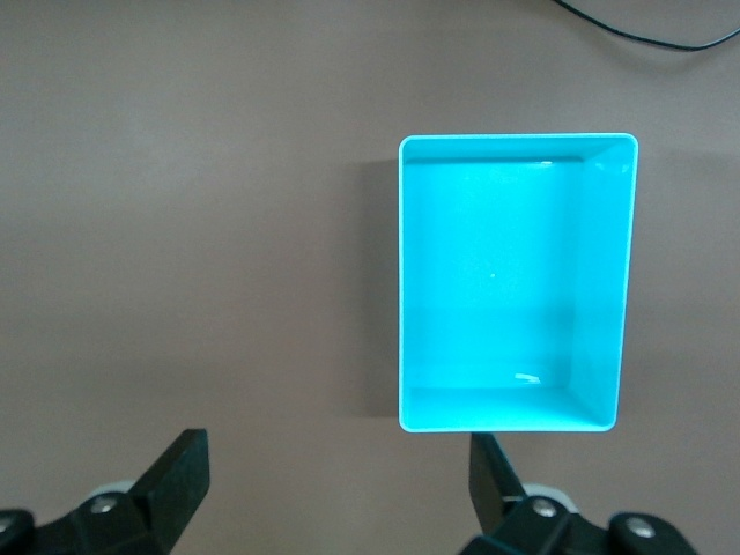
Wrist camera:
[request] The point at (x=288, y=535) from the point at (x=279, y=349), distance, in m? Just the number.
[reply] 0.28
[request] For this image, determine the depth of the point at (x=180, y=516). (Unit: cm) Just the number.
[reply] 13
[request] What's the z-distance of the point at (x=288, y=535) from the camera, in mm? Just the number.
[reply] 636
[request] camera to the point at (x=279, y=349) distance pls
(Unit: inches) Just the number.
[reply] 23
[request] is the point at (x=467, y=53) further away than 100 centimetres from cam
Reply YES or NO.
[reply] NO
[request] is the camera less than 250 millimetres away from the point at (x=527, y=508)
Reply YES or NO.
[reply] YES
